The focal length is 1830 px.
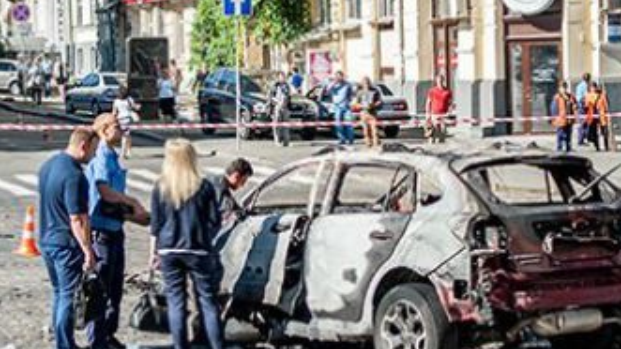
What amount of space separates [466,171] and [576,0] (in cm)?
3314

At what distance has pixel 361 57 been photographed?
180 ft

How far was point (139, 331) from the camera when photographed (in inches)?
626

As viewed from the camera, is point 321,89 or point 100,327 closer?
point 100,327

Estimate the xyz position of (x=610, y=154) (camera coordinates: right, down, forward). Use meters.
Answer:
(6.44, -0.42, 39.33)

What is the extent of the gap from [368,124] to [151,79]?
19085 mm

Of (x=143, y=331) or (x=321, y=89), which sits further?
(x=321, y=89)

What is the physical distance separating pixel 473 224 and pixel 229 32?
4985 centimetres

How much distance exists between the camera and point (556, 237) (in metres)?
12.5

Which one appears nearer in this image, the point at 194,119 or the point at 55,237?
the point at 55,237

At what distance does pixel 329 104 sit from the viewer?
44425mm

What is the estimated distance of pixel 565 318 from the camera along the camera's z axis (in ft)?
41.1

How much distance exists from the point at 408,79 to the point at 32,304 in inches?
1333

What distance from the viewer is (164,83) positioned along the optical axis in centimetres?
5651

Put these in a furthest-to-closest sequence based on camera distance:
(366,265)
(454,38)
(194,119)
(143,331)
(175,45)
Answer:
(175,45), (194,119), (454,38), (143,331), (366,265)

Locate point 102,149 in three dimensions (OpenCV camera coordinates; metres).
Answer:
(-1.70, -0.21, 15.02)

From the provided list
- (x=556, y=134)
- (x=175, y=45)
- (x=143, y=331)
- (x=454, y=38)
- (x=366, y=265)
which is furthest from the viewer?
(x=175, y=45)

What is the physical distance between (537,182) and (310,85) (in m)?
40.7

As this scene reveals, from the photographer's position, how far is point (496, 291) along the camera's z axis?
40.3 ft

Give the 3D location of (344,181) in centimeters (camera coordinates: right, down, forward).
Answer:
(25, 5, 1361)

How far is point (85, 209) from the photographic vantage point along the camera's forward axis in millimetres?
13845

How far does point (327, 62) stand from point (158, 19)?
28138 mm

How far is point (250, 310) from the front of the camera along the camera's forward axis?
1424 cm
